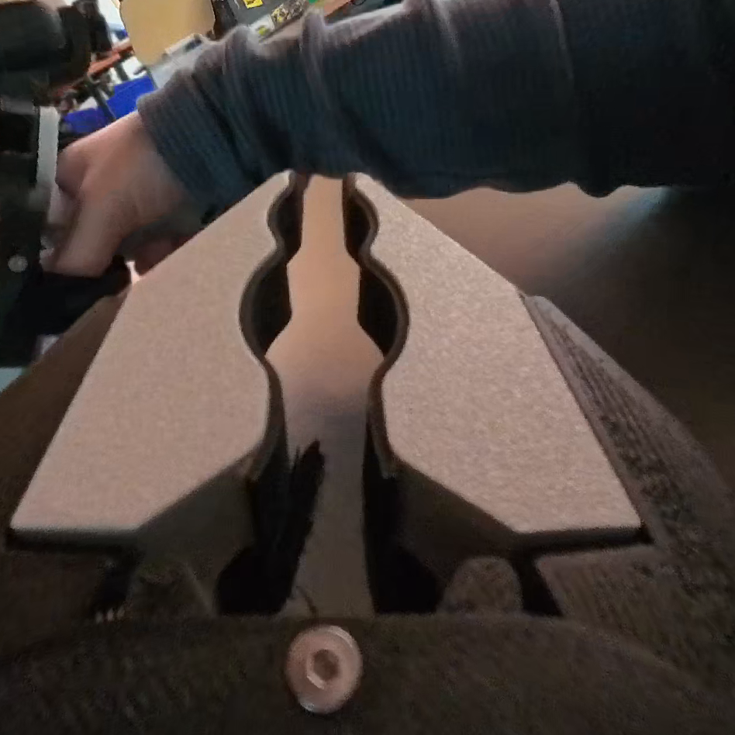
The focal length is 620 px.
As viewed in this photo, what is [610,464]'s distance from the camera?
0.251 feet

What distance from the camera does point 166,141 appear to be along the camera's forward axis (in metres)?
0.223

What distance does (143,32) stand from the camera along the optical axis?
5.875 feet

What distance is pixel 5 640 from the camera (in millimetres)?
60

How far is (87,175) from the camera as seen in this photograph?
234mm

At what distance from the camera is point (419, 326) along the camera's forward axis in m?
0.092

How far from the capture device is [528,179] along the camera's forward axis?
0.757 feet

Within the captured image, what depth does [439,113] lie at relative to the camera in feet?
0.687
